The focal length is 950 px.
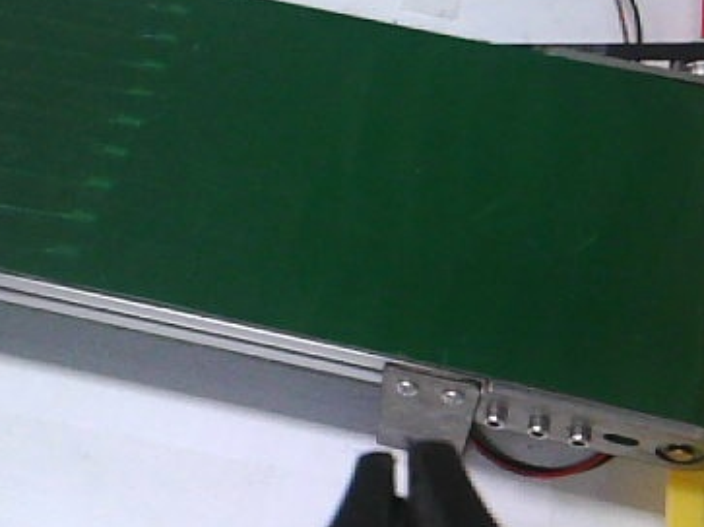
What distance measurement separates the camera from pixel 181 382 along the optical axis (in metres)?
0.38

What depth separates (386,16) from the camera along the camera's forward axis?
1.612 ft

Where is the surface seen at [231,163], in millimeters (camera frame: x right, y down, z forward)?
(-44, -37, 352)

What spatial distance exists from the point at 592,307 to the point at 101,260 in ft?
0.55

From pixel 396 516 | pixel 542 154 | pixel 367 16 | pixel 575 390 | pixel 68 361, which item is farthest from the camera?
pixel 367 16

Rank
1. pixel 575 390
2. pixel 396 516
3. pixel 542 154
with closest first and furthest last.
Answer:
1. pixel 396 516
2. pixel 575 390
3. pixel 542 154

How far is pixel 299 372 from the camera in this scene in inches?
13.44

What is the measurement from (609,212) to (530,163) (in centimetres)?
3.5

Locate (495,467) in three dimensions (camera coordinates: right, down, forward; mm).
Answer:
(56, 79, 369)

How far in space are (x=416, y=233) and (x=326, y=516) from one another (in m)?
0.11

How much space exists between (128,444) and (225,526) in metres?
0.05

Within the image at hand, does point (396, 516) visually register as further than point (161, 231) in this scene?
No

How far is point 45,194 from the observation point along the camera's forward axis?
13.50 inches

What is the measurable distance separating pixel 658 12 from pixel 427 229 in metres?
0.24

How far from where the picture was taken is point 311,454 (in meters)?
0.37

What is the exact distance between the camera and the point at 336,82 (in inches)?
14.70

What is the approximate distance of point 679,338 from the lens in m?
0.32

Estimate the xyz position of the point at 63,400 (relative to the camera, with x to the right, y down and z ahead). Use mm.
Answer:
(-112, 53, 379)

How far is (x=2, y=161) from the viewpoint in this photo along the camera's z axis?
1.148 feet

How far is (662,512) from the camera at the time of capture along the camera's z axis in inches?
14.18

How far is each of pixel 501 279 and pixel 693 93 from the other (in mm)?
119

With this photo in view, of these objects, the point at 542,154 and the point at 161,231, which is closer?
the point at 161,231

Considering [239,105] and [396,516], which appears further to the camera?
[239,105]
